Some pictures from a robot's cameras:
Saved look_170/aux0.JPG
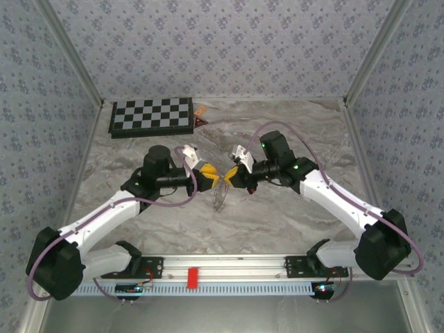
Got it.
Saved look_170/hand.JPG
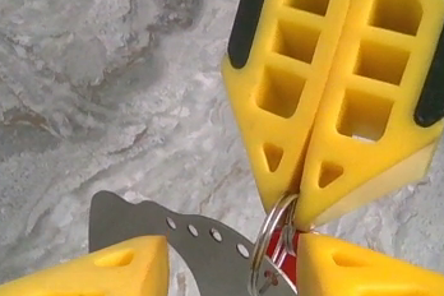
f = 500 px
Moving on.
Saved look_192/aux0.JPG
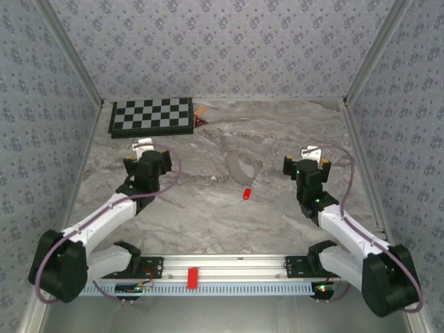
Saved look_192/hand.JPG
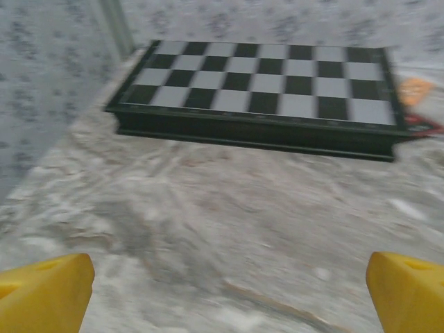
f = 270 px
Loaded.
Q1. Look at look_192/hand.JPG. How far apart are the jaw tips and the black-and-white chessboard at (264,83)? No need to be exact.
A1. 12 in

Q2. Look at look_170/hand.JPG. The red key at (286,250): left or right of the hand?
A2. Right

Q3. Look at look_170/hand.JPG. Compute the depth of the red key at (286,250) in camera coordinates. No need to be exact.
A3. 5 in

